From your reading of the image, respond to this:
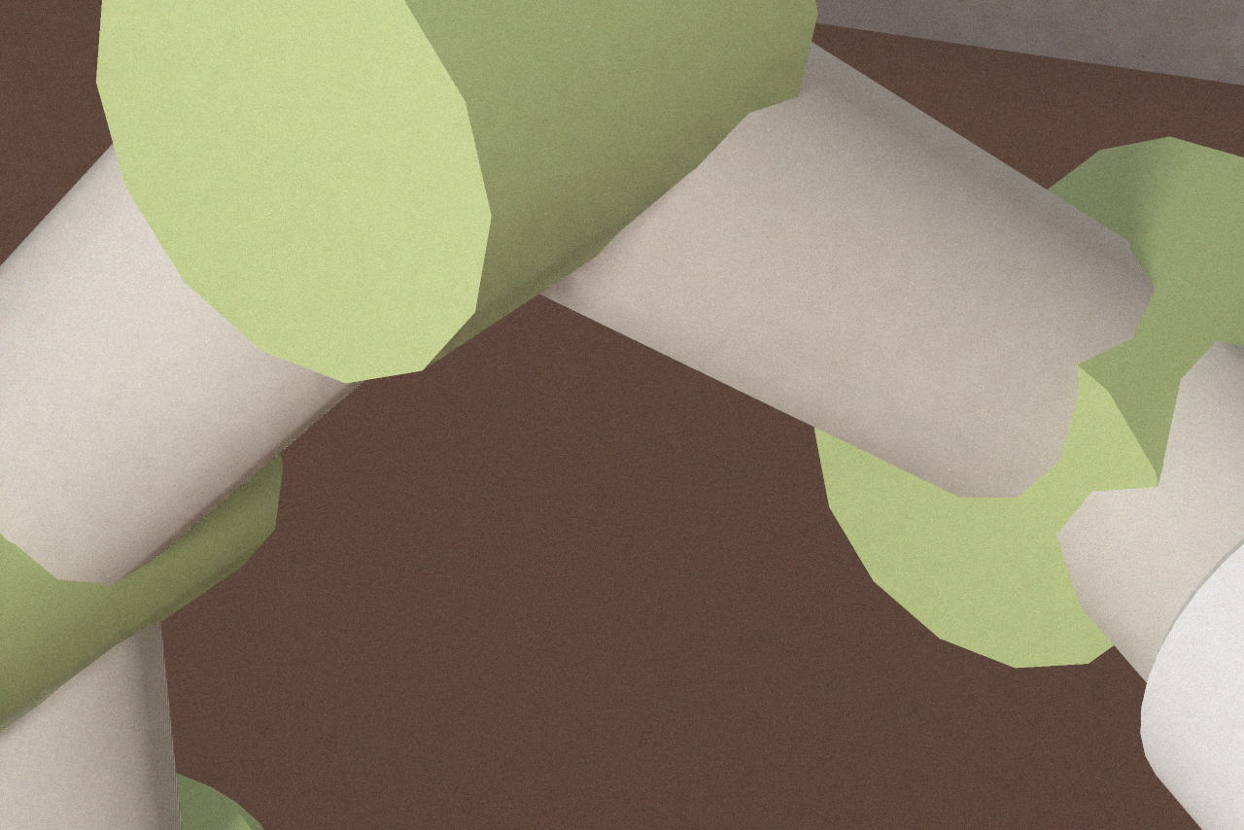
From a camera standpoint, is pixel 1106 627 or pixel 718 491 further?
pixel 718 491

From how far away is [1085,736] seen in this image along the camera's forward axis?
2.069 meters

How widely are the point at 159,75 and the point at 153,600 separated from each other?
160 mm

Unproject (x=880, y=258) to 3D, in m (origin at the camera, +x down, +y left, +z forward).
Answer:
(-0.025, -0.041, 0.511)

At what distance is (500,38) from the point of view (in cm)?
43.3

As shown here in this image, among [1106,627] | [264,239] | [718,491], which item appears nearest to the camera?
[264,239]

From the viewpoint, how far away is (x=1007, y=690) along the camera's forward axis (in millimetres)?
2111

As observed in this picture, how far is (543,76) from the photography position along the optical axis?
43.7 centimetres

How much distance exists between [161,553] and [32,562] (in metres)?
0.030

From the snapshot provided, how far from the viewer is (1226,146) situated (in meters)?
2.770

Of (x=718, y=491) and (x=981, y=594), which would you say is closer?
(x=981, y=594)

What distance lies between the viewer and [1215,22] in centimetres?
285.1

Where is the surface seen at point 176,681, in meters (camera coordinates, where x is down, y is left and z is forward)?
(0.176, 0.294, 2.127)

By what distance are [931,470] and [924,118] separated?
0.068 meters

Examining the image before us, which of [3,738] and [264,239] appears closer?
[264,239]

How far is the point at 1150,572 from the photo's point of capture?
551mm

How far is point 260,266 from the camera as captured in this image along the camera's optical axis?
46.5cm

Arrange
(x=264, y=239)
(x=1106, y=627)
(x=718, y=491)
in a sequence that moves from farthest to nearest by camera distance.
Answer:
(x=718, y=491), (x=1106, y=627), (x=264, y=239)

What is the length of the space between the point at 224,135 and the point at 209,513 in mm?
152

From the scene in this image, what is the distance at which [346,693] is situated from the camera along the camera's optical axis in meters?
2.114

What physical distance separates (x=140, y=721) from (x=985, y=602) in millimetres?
162

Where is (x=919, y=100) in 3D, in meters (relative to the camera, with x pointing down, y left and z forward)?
(-0.278, -0.263, 2.851)
